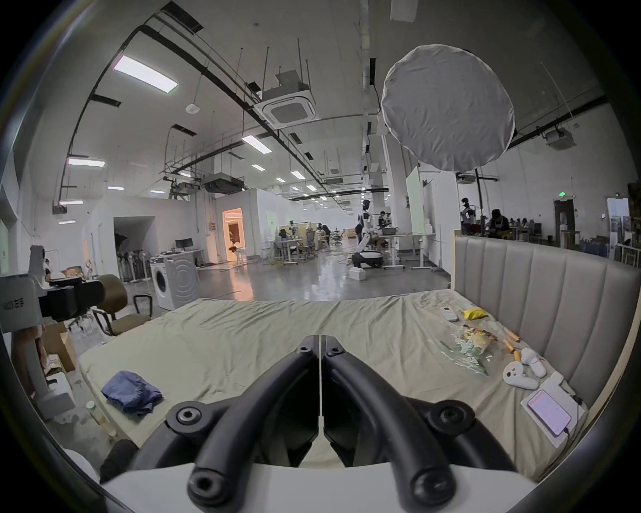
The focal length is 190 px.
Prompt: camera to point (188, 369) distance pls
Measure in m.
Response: 0.514 m

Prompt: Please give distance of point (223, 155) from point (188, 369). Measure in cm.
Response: 864.0 cm

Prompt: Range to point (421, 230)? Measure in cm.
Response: 358.6 cm

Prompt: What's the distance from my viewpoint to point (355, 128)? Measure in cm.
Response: 625.1 cm

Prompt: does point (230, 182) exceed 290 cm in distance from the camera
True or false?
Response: true

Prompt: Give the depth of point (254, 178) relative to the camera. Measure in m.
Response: 7.801 m

